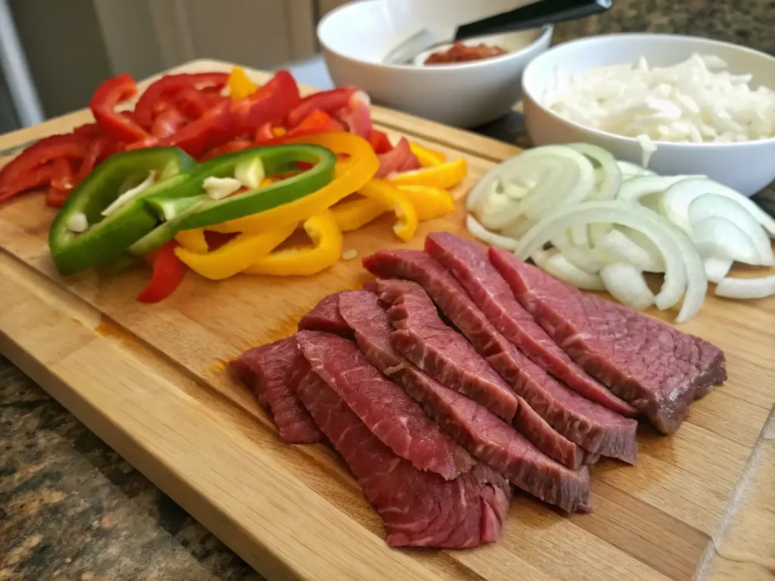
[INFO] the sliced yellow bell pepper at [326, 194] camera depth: 43.0 cm
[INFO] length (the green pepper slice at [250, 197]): 8.5 cm
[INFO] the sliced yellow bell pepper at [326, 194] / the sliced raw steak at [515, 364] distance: 13.2 cm
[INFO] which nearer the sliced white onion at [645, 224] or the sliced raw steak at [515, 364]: the sliced raw steak
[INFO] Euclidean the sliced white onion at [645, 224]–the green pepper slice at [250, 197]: 17.6 cm
